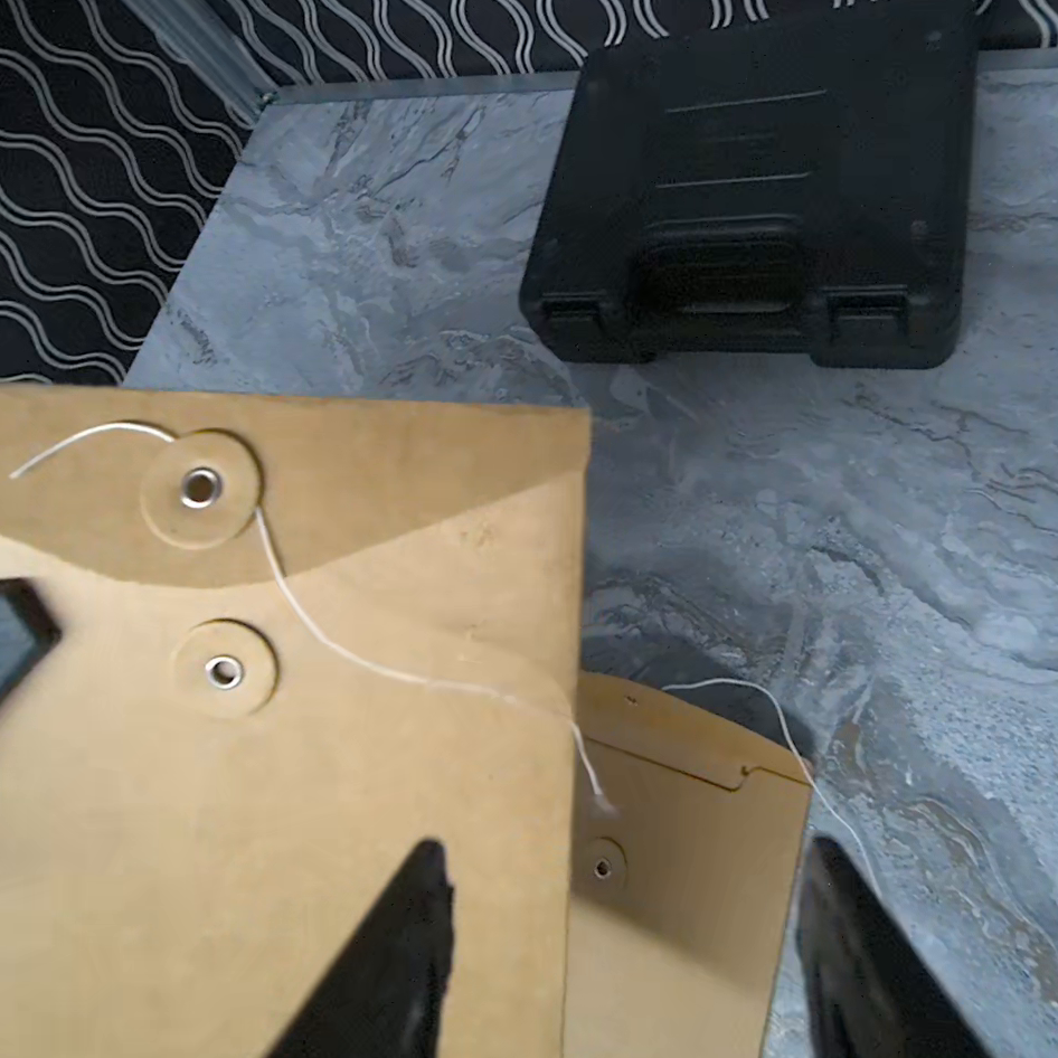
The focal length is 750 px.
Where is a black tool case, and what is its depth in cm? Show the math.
Pixel: (753, 213)
Edge pixels: (552, 173), (967, 180)
Apparent size = sqrt((967 - 552)^2 + (180 - 173)^2) = 415 px
Actual size ≈ 23.2 cm
Distance from the camera = focal length * actual size / apparent size = 750 * 23.2 / 415 = 41.9 cm
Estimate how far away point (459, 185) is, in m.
0.589
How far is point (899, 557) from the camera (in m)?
0.367
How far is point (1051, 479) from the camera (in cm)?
35.5
